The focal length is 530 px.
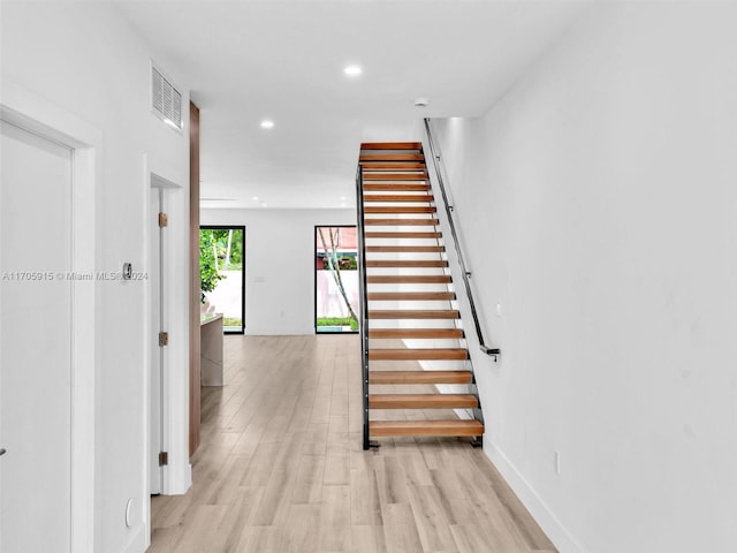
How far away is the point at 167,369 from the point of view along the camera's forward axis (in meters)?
3.28

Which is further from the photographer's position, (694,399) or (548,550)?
(548,550)

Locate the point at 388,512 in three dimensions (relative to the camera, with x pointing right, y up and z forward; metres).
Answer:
(0.12, -1.36, 3.05)

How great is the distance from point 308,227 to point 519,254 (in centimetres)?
819

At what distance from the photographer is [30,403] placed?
1.82 meters

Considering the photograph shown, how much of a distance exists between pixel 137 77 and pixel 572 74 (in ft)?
6.97

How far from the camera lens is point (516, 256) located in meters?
3.35

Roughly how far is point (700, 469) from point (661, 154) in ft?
3.42

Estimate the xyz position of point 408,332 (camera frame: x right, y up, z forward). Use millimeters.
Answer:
(356, -500, 4711)

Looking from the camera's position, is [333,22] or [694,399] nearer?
[694,399]

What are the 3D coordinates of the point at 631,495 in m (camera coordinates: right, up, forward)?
(1.01, -0.84, 2.02)

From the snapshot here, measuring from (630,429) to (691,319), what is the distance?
0.58m

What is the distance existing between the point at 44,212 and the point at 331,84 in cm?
205

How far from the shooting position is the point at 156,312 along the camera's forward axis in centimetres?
325

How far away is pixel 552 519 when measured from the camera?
8.95 ft

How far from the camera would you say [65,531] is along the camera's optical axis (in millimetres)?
2035

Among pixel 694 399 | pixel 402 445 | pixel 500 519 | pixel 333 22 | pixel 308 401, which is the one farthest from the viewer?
pixel 308 401

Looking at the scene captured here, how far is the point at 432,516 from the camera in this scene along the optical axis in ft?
9.80

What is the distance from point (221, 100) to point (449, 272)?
3106 millimetres

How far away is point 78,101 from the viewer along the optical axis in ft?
6.63

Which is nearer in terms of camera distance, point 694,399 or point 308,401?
point 694,399

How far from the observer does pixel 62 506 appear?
2021 millimetres

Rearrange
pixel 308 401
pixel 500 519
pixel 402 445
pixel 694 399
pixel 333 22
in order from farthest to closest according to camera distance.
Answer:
pixel 308 401, pixel 402 445, pixel 500 519, pixel 333 22, pixel 694 399
